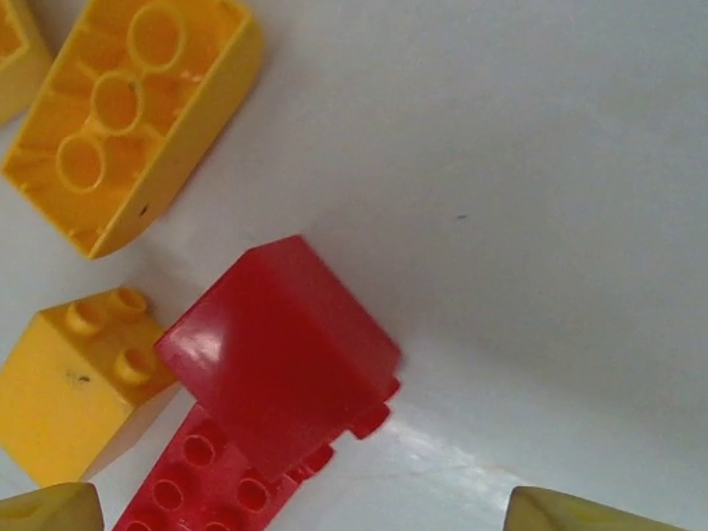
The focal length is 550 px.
Looking at a transparency of this image from its reverse side, is the yellow brick @ (69, 386) to the left or right?
right
Were this image turned on its side clockwise, would the small red brick @ (278, 350) be shown above or below the yellow brick @ (69, 386)?
below
